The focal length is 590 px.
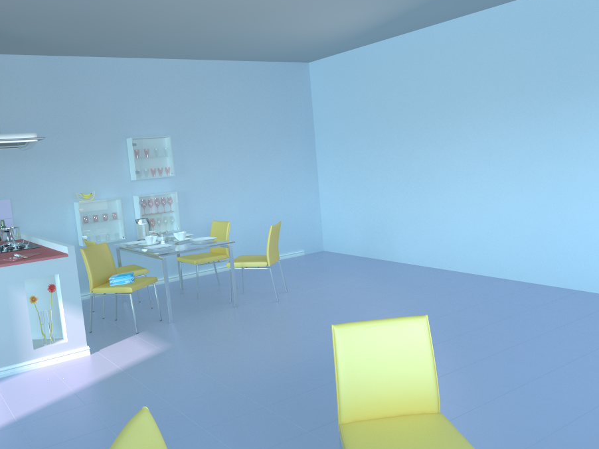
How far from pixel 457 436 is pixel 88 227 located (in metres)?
4.94

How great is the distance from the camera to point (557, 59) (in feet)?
16.1

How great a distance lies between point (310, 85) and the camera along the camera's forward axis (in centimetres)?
773

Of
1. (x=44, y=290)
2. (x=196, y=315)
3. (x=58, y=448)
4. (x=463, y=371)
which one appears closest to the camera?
(x=58, y=448)

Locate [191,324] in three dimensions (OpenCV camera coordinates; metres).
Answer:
(-0.89, 0.82, 4.82)

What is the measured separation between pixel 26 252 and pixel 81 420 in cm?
179

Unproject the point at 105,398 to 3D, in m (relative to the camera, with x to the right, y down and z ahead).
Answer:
(-1.12, 1.01, 3.39)

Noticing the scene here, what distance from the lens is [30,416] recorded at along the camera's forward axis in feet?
10.5

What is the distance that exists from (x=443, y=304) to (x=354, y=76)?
10.8 ft

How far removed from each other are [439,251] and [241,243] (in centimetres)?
241

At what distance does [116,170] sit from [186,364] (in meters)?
3.09

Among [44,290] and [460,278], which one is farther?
[460,278]

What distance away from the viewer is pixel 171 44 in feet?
19.1

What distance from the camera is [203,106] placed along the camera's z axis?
684 cm

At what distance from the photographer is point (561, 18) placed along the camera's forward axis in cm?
489

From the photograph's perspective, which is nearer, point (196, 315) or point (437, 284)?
point (196, 315)

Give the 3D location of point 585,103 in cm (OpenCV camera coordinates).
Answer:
(228, -97, 472)

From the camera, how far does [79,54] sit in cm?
588

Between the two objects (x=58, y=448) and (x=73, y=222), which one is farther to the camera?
(x=73, y=222)

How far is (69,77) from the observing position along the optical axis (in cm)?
596

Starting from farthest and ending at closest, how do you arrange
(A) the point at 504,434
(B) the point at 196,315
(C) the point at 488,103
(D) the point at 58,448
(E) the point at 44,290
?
(C) the point at 488,103 → (B) the point at 196,315 → (E) the point at 44,290 → (D) the point at 58,448 → (A) the point at 504,434

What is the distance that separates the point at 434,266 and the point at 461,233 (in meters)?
0.54

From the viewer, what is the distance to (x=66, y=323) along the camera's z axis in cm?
414
